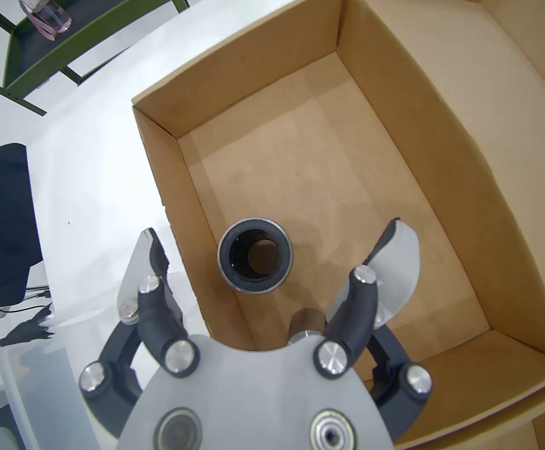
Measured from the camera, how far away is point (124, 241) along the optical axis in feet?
0.800

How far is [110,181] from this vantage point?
0.258 m

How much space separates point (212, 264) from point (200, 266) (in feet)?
0.069

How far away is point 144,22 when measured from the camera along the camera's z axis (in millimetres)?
1097

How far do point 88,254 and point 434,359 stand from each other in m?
0.389

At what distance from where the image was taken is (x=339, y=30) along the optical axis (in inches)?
7.24

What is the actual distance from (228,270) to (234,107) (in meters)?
0.179

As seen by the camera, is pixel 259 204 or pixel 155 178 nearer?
pixel 155 178

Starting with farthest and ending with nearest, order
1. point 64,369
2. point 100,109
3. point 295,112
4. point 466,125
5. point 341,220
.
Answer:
point 64,369 → point 100,109 → point 295,112 → point 341,220 → point 466,125

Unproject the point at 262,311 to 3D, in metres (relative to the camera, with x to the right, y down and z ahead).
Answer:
(-0.001, 0.093, 0.195)

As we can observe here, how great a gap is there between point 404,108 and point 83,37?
835 millimetres

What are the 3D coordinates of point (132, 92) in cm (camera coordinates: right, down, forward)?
(-17.6, -16.5, 26.4)

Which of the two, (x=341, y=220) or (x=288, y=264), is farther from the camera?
(x=341, y=220)

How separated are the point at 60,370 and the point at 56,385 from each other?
4.6cm

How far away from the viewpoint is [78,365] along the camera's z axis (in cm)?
24.0

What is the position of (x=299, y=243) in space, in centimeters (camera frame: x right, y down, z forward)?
(3.3, 2.6, 19.5)

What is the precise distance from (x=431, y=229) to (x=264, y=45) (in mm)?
219

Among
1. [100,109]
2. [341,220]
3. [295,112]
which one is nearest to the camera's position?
[341,220]

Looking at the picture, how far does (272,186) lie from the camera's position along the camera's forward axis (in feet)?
0.679

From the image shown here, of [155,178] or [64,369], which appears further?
[64,369]

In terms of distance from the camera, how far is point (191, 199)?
20.6 cm

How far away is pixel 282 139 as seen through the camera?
210 mm

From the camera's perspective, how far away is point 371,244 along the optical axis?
7.13 inches
